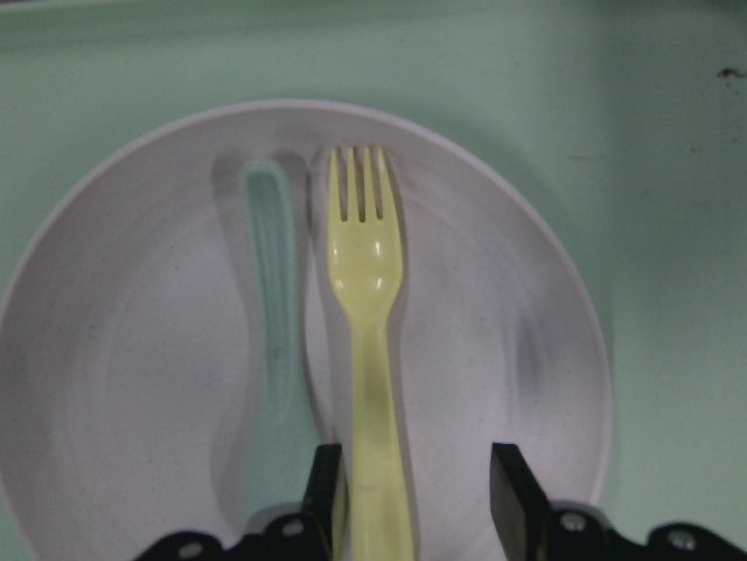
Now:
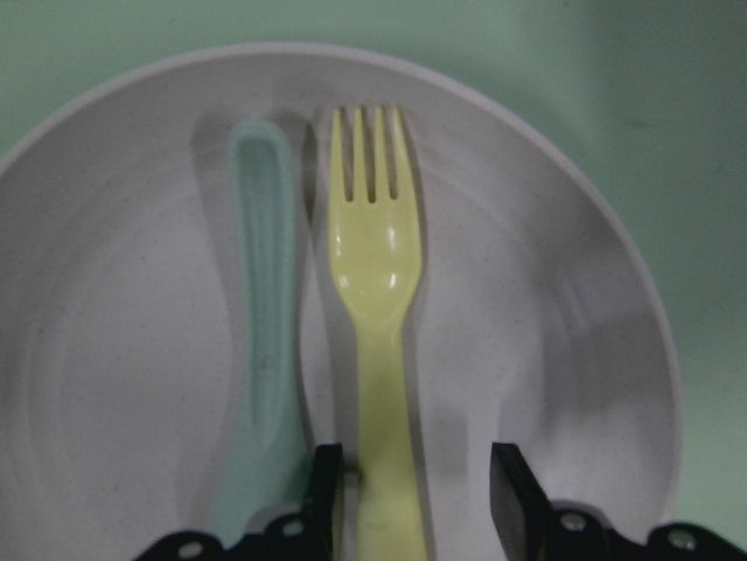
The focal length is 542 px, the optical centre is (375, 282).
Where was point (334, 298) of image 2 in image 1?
[332, 300]
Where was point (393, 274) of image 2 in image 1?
[380, 278]
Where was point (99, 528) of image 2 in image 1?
[136, 494]
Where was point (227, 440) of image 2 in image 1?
[243, 418]
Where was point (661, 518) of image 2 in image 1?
[598, 477]
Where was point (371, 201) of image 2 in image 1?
[362, 221]
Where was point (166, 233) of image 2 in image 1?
[195, 247]
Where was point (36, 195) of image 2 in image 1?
[95, 218]
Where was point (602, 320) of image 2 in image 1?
[549, 316]
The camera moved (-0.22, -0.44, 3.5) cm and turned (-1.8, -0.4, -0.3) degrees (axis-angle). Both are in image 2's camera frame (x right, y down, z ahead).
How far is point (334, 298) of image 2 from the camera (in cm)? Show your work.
In image 1: (332, 300)
Lens distortion: small
Without the rotation = (332, 300) rotated by (1.8, 0.4, 0.3) degrees = (336, 283)
Shift in y = 283 - 298 = -15 px
Pixels from centre = 283 - 282 = 1 px
Depth = (focal length * move down - pixels from centre * move ahead) / shift = (542 * (-0.44) - 1 * 3.5) / (-15) = (-238.48 - 3.5) / (-15) = -241.98 / (-15) = 16.1 cm
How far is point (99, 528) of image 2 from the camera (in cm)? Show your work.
In image 1: (136, 494)
Lens distortion: small
Without the rotation = (136, 494) rotated by (1.8, 0.4, 0.3) degrees = (142, 473)
Shift in y = 473 - 528 = -55 px
Pixels from centre = 473 - 282 = 191 px
Depth = (focal length * move down - pixels from centre * move ahead) / shift = (542 * (-0.44) - 191 * 3.5) / (-55) = (-238.48 - 668.5) / (-55) = -906.98 / (-55) = 16.5 cm
